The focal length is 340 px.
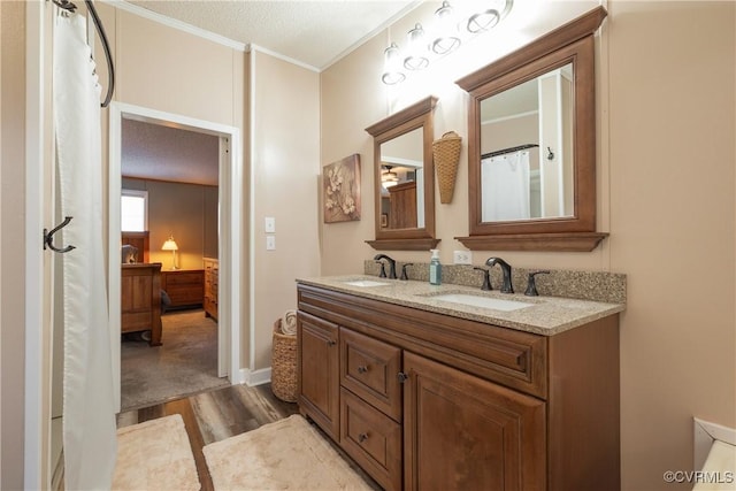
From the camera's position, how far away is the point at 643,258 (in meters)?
1.20

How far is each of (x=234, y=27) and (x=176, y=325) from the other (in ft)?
12.5

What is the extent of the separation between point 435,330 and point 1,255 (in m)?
1.31

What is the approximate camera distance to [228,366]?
271 centimetres

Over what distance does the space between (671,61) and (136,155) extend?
5572 mm

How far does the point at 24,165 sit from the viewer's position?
1000 millimetres

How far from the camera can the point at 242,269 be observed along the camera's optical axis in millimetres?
2639

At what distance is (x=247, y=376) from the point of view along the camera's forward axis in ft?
8.63

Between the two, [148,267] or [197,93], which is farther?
[148,267]

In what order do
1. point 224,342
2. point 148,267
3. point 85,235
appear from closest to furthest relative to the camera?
point 85,235 < point 224,342 < point 148,267

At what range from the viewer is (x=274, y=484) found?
1.51m

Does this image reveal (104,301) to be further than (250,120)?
No

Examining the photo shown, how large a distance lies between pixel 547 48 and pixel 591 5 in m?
0.19

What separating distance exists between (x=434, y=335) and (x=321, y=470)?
38.2 inches

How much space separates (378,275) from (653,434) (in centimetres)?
157

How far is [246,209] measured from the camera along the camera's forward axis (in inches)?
104

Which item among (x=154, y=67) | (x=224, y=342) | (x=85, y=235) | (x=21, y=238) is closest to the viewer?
(x=21, y=238)

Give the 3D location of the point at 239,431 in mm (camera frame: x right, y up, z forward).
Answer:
(-744, -1081, 1945)

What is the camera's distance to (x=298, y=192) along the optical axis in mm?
2889

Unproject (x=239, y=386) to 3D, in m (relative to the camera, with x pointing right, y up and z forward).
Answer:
(-0.98, -1.08, 2.57)

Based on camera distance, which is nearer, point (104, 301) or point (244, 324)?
point (104, 301)

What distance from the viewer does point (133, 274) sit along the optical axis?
3.42 meters

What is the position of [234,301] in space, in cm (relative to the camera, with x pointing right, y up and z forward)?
(-104, -44, 259)
